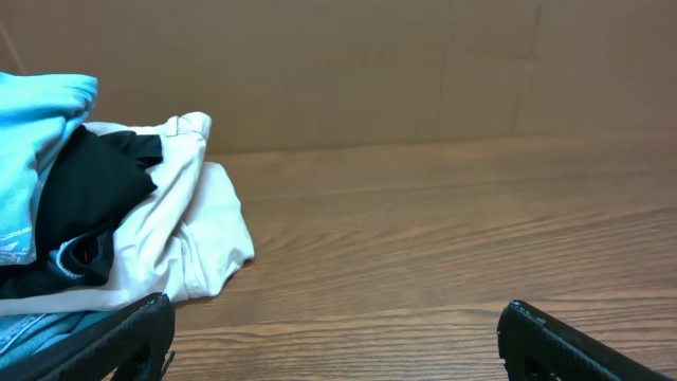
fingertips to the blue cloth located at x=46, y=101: 36.3cm
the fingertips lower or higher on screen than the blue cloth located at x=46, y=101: lower
